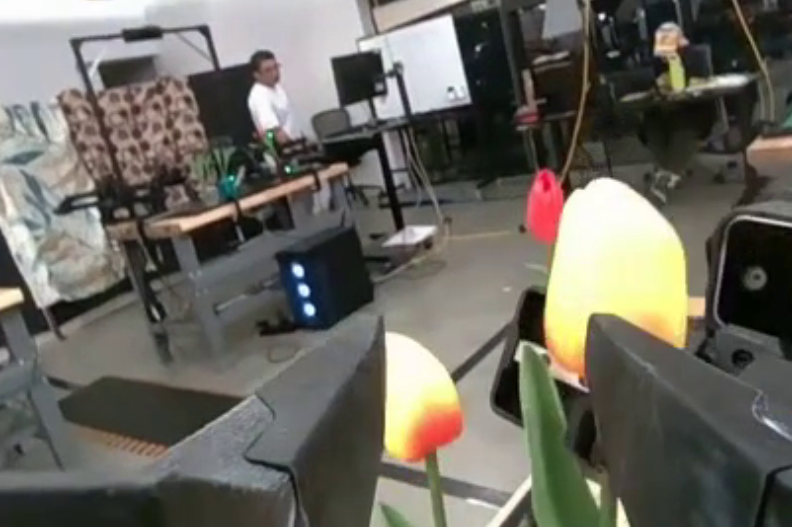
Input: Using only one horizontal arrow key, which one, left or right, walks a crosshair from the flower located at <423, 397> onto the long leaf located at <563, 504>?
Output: Right
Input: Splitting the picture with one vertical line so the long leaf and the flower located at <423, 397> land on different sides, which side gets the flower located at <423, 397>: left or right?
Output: Left
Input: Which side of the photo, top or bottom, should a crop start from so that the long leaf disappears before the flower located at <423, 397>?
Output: Bottom
